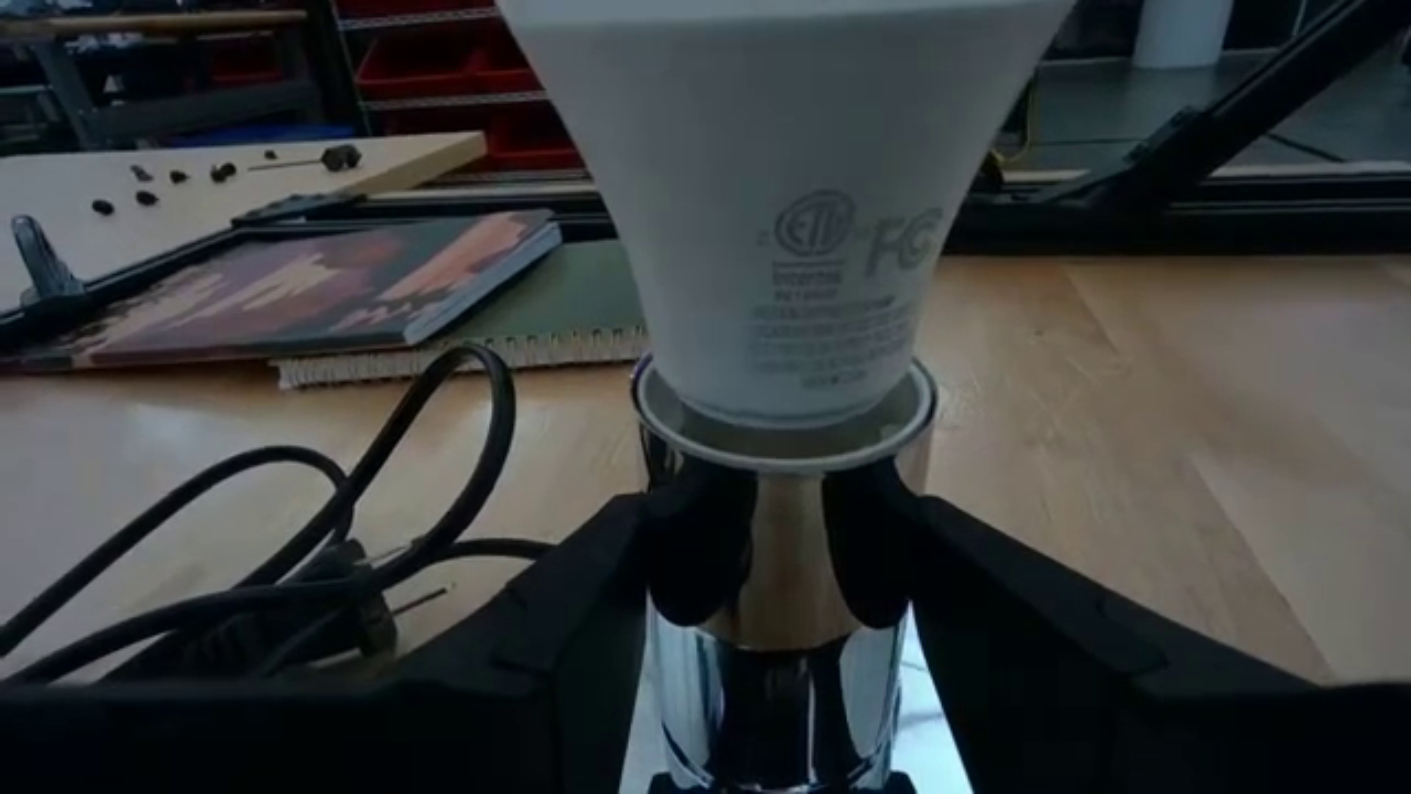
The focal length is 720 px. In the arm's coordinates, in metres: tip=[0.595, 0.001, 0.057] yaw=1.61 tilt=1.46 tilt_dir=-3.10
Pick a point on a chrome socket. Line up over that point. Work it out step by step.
Chrome socket: at (777, 596)
Going straight down, the gripper lands at: (780, 771)
Gap right in the image ≈ -0.002 m
Gap up in the image ≈ -0.017 m (measured in the arm's xy plane; from this camera angle, the point appears above the landing spot)
Image right, in the arm's axes = (cos(yaw), sin(yaw)) = (cos(1.61), sin(1.61)) = (-0.039, 0.999)
Image up, in the arm's axes = (-sin(yaw), cos(yaw)) = (-0.999, -0.039)
Move = gap right × image right + gap up × image up = -0.002 × (-0.039, 0.999) + (-0.017) × (-0.999, -0.039) = (0.017, -0.001) m
Target = tip + move = (0.595, 0.001) + (0.017, -0.001) = (0.612, 0.000) m
Length of the move = √(0.017² + (-0.001)²) = 0.017 m
Lined up to begin with (within 0.02 m)? 0.017 < 0.02, so yes
